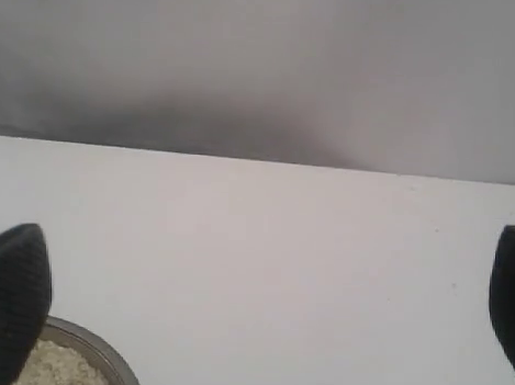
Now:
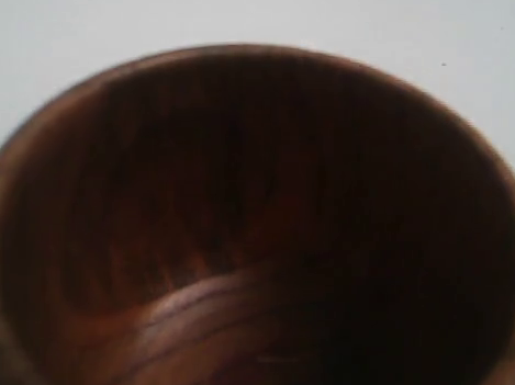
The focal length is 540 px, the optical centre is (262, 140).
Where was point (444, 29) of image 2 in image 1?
[388, 268]
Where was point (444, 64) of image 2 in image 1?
[389, 299]
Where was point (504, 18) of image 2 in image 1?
[425, 253]
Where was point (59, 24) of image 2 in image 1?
[160, 303]
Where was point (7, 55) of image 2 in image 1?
[137, 333]
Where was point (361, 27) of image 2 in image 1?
[337, 275]
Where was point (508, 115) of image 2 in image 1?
[427, 336]
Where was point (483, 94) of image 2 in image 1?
[412, 322]
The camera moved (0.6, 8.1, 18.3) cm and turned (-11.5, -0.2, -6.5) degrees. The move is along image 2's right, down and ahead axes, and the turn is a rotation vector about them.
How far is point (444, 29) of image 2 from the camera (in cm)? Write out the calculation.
Match in image 1: (388, 268)
Lens distortion: small
Without the rotation = (388, 268) rotated by (11.5, 0.2, 6.5) degrees = (377, 171)
Disparity in y = 171 - 29 = 142 px
Pixels from centre = 171 - 140 = 31 px
Depth = (focal length * move down - pixels from centre * move ahead) / disparity = (540 * 8.1 - 31 * 18.3) / 142 = (4374 - 567.3) / 142 = 3806.7 / 142 = 26.8 cm
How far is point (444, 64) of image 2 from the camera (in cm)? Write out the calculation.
Match in image 1: (389, 299)
Lens distortion: small
Without the rotation = (389, 299) rotated by (11.5, 0.2, 6.5) degrees = (374, 199)
Disparity in y = 199 - 64 = 135 px
Pixels from centre = 199 - 140 = 59 px
Depth = (focal length * move down - pixels from centre * move ahead) / disparity = (540 * 8.1 - 59 * 18.3) / 135 = (4374 - 1079.7) / 135 = 3294.3 / 135 = 24.4 cm
